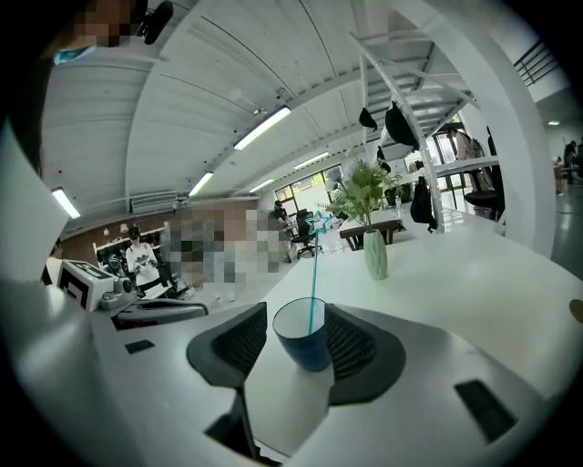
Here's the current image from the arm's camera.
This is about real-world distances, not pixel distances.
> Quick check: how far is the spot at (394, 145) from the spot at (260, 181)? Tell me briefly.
Close to 4.64 m.
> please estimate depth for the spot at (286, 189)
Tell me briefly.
I'd say 4.84 m.
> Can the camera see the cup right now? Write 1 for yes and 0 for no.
1
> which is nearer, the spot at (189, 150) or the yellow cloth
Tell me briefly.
I don't see a yellow cloth.
